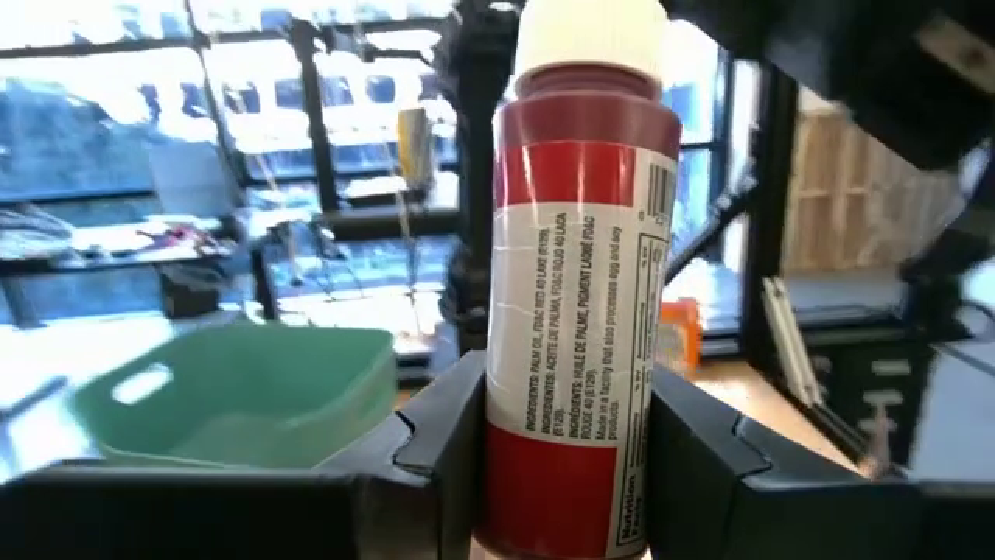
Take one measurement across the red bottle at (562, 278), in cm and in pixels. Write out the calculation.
Actual size ≈ 2.8 cm
Edge pixels: (491, 276), (662, 282)
Size in the image = √((662 − 491)² + (282 − 276)²) = 171 px
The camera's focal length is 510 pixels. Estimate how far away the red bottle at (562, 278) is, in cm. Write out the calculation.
Distance = focal length × actual size ÷ size in the image = 510 × 2.8 ÷ 171 = 8.4 cm
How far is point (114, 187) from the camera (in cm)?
310.8
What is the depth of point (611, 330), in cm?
7.8
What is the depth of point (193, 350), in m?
0.567
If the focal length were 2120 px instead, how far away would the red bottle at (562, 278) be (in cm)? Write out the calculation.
Distance = focal length × actual size ÷ size in the image = 2120 × 2.8 ÷ 171 = 34.7 cm
